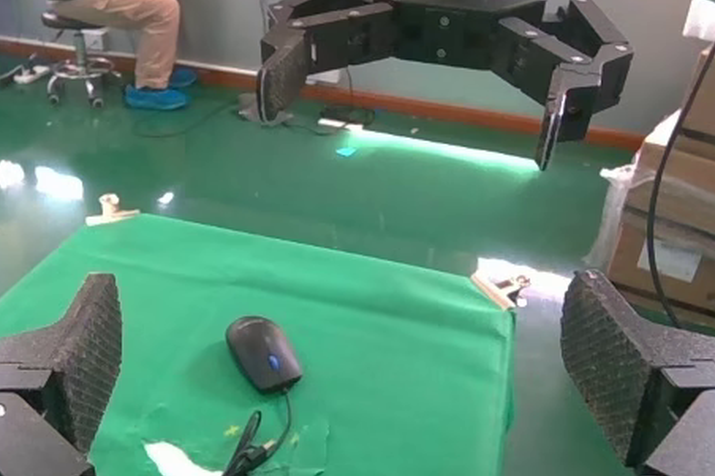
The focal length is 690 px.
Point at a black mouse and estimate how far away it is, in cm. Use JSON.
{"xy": [264, 351], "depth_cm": 73.2}
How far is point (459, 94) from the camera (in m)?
3.259
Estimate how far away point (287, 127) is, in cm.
325.6
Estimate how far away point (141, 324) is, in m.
0.798
